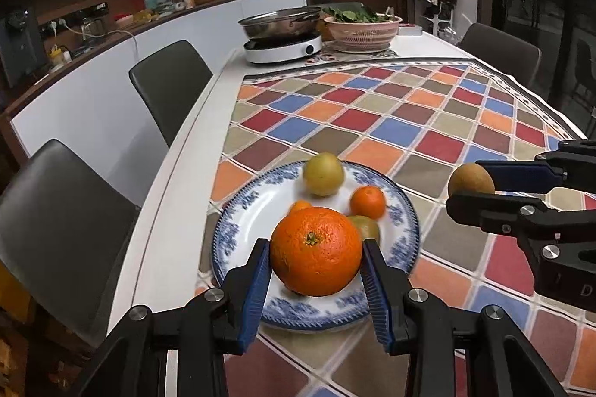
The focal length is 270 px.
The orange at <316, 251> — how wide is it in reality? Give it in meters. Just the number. 0.040
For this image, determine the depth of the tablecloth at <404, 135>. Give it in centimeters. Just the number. 39.4
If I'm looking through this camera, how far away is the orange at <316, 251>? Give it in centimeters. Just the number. 10.5
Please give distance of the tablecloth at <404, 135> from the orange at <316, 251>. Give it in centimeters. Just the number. 33.6
